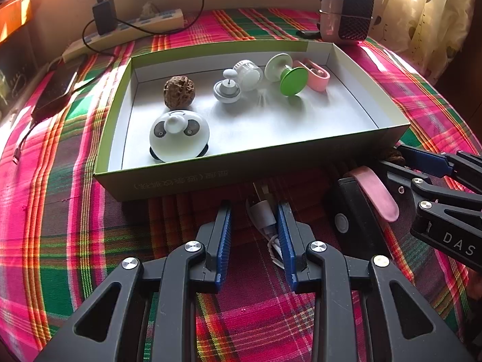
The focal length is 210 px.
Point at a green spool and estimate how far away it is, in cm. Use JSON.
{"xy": [289, 77], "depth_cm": 18.1}
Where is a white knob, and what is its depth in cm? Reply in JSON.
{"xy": [227, 89], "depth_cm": 17.4}
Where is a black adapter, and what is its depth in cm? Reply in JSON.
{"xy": [104, 17], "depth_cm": 25.1}
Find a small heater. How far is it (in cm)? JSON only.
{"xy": [347, 10], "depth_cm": 25.4}
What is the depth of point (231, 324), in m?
0.086
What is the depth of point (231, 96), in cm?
17.8
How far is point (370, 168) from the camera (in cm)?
13.0
